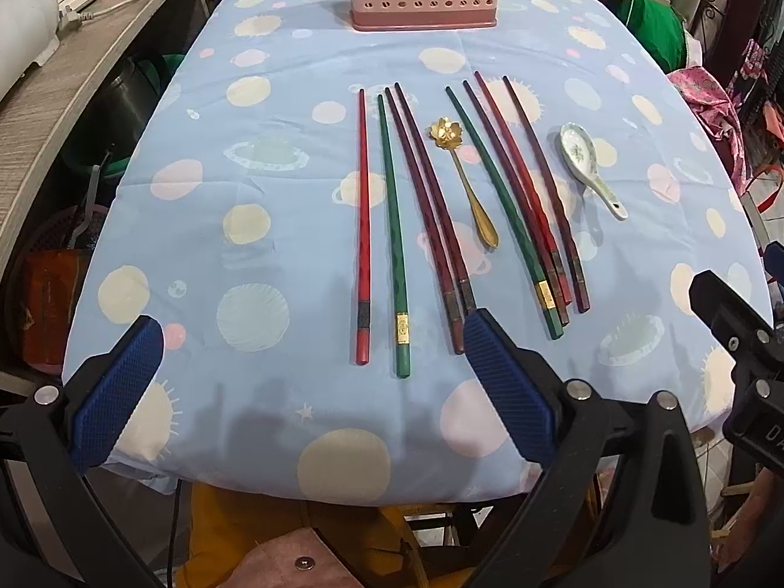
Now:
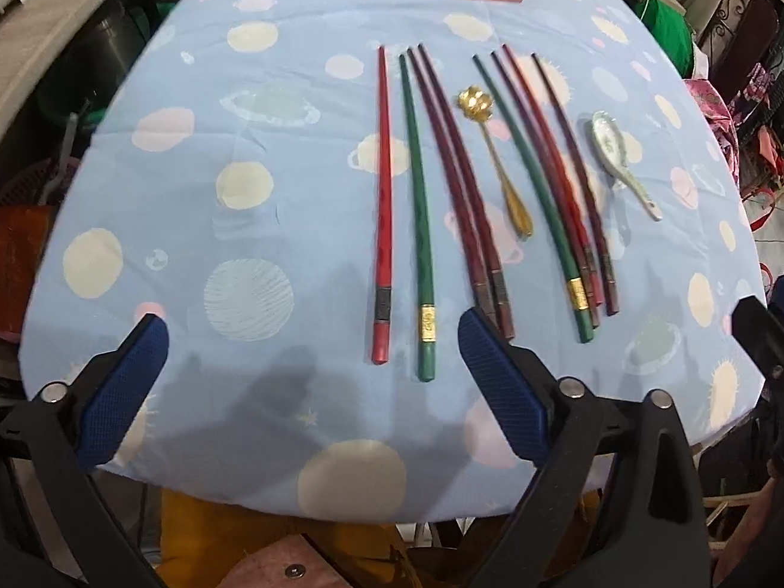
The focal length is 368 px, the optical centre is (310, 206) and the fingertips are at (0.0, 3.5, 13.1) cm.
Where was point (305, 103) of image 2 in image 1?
[295, 149]
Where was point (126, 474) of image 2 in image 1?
[154, 469]
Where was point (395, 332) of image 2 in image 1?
[375, 337]
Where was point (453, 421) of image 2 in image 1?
[430, 412]
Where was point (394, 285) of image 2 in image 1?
[373, 298]
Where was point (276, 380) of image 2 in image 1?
[276, 383]
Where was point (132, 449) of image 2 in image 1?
[159, 445]
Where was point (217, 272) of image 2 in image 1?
[227, 297]
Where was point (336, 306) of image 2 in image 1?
[325, 318]
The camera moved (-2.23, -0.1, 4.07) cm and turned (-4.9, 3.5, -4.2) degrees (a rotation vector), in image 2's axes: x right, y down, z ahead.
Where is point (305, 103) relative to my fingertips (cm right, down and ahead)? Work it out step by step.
Match in image 1: (295, 149)
Lens distortion: small
Without the rotation = (295, 149) rotated by (4.9, -3.5, 4.2) degrees = (277, 114)
Shift in x = 277 - 305 = -28 px
Pixels from centre = 277 - 310 = -33 px
Depth = (focal length * move right - pixels from centre * move ahead) / shift = (368 * (-2.23) - (-33) * 4.07) / (-28) = (-820.64 - (-134.31)) / (-28) = -686.33 / (-28) = 24.5 cm
Right of the camera ≈ -0.3 cm
Down from the camera ≈ -7.1 cm
From the fingertips = (right, down, depth) - fingertips = (-0.3, -7.1, 24.5) - (0.0, 3.5, 13.1) = (-0.3, -10.6, 11.4) cm
Between the fingers? no
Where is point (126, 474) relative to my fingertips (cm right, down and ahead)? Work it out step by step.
Match in image 1: (154, 469)
Lens distortion: too large to triangulate
Depth by eye ≈ 14.0 cm
Right of the camera ≈ -9.9 cm
Down from the camera ≈ 14.4 cm
From the fingertips = (right, down, depth) - fingertips = (-9.9, 14.4, 14.0) - (0.0, 3.5, 13.1) = (-9.9, 10.9, 0.9) cm
Between the fingers? no
